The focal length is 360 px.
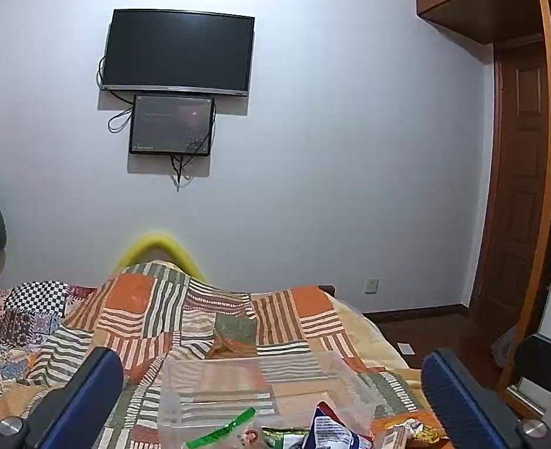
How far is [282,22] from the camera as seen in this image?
1.730 metres

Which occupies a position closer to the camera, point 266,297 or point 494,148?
point 266,297

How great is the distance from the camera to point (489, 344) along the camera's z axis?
1.872 m

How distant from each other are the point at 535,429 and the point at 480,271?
101.50 inches

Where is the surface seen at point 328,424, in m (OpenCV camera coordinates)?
(0.055, 0.207, 0.329)

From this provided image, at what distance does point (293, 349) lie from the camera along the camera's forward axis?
0.797 m

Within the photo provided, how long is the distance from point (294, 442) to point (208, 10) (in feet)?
6.254

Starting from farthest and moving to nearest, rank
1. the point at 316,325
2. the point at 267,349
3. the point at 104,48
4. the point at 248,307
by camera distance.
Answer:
the point at 104,48, the point at 248,307, the point at 316,325, the point at 267,349

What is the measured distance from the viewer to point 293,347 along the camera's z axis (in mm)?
804

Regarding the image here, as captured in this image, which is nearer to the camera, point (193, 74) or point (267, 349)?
point (267, 349)

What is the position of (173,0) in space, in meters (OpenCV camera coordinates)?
(-0.526, -1.176, 1.559)

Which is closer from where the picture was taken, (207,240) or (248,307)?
(248,307)

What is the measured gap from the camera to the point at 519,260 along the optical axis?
187.0 centimetres

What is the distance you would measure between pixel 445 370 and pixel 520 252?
2.304 metres

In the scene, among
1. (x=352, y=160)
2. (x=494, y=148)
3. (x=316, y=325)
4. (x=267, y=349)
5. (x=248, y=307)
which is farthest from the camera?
(x=494, y=148)

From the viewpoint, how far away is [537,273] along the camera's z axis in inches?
45.77

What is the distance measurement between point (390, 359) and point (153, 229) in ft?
4.435

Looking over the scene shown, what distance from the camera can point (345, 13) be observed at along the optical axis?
180.7 centimetres

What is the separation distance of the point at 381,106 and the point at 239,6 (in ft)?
3.203

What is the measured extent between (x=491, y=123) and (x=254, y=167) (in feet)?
5.651

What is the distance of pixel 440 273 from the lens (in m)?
2.291

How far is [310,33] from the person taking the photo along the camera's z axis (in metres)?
1.779

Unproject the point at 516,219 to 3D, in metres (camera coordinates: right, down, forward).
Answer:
(1.533, -0.055, 1.922)
